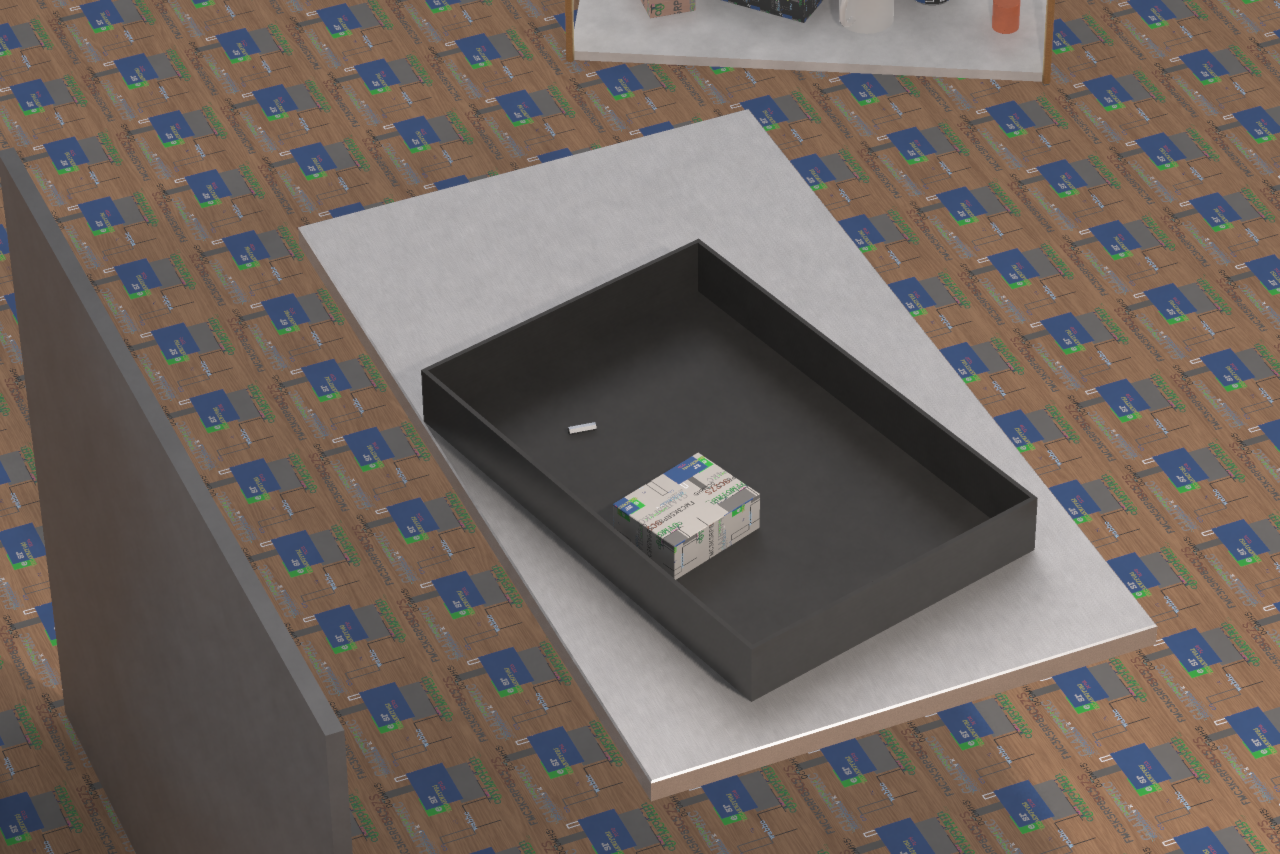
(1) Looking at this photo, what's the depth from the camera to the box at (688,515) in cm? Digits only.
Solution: 499
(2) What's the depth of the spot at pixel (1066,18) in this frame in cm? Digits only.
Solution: 702
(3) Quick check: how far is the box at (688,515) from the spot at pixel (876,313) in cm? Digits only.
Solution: 48
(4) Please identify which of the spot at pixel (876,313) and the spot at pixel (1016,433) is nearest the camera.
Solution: spot at pixel (876,313)
